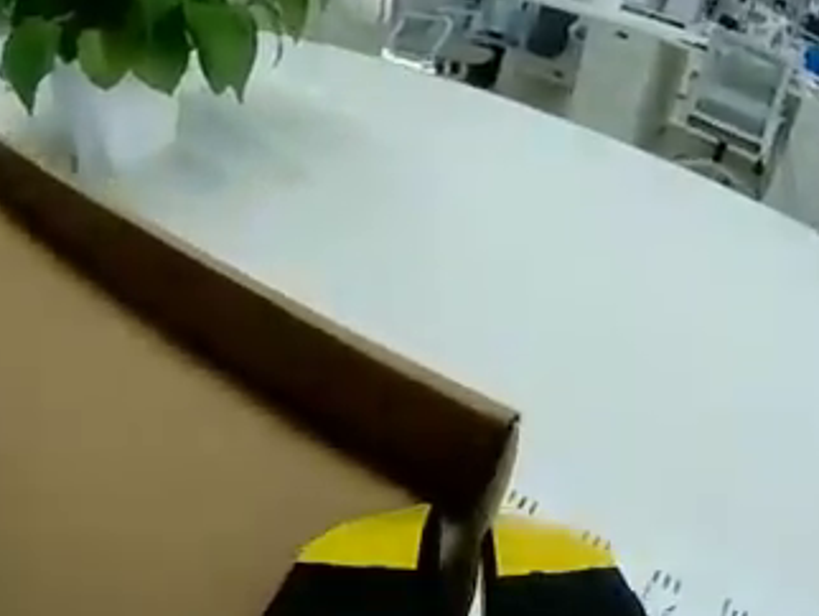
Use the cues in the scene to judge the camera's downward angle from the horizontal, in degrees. 39
